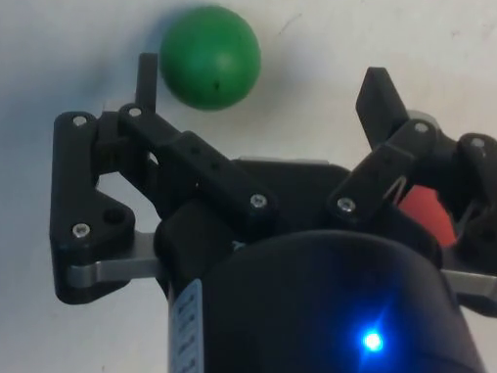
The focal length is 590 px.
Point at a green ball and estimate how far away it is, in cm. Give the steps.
Location: (209, 57)
Edge pixels: (209, 6), (209, 109)
Apparent size = 109 - 6 = 103 px
Actual size ~ 4.4 cm
Distance = focal length * actual size / apparent size = 590 * 4.4 / 103 = 25.2 cm
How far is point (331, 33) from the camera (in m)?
0.281
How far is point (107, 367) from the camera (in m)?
0.437
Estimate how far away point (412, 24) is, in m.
0.282
